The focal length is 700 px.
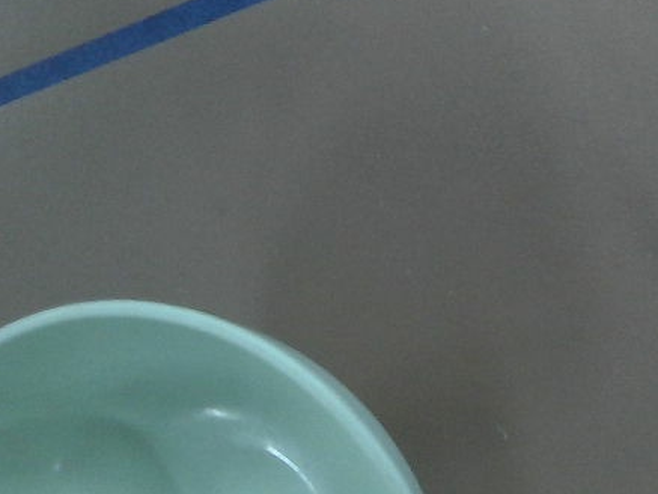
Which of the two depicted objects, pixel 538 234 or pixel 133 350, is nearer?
pixel 133 350

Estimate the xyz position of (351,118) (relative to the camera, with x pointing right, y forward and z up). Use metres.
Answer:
(0.007, 0.227, 0.042)

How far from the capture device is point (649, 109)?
8.00 inches

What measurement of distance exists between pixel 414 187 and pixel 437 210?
1.0cm

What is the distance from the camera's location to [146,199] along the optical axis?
24.7 cm

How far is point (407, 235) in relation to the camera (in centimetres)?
22.3

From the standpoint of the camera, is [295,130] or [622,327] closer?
[622,327]

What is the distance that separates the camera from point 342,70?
0.228 m

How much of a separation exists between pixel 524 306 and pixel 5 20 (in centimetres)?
21.0

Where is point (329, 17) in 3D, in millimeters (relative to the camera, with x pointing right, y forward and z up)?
(0, 228, 76)

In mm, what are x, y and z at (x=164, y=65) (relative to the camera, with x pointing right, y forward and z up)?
(-56, 244, 63)

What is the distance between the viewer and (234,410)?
20.3 cm

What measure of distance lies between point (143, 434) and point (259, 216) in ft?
0.251

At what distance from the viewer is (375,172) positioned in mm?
225

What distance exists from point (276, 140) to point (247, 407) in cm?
8.7

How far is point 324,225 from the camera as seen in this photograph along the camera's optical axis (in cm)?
23.0

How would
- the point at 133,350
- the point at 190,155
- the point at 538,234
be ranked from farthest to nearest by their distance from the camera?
the point at 190,155 > the point at 538,234 > the point at 133,350

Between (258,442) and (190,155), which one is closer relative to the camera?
(258,442)

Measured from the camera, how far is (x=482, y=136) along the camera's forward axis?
0.216 meters

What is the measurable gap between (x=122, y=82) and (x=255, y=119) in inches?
2.01

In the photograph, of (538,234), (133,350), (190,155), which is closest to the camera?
(133,350)

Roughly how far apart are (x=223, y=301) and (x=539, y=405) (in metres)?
0.109

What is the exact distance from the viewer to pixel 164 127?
244 mm
